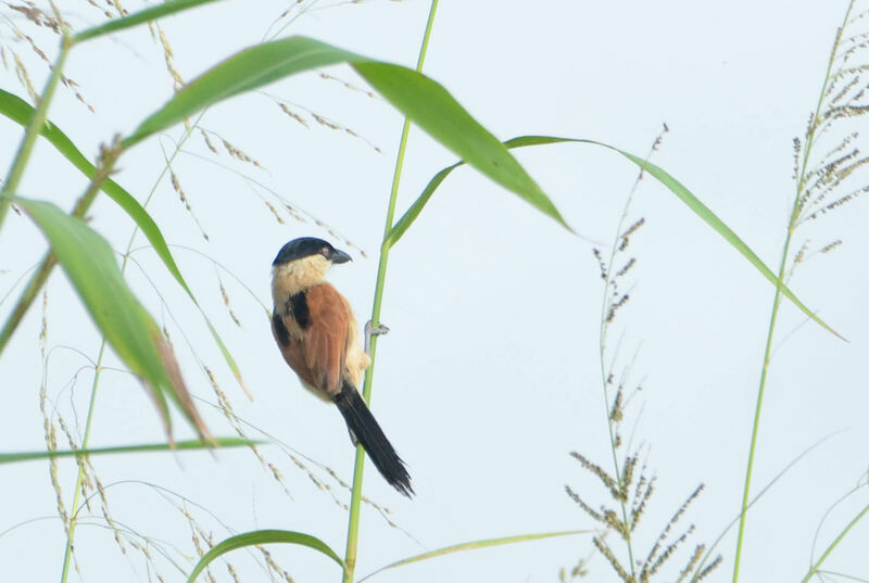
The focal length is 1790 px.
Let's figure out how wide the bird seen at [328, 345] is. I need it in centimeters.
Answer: 5.6 centimeters
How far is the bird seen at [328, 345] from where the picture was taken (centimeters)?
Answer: 97.1 centimeters
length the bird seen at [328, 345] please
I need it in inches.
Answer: 6.1 inches
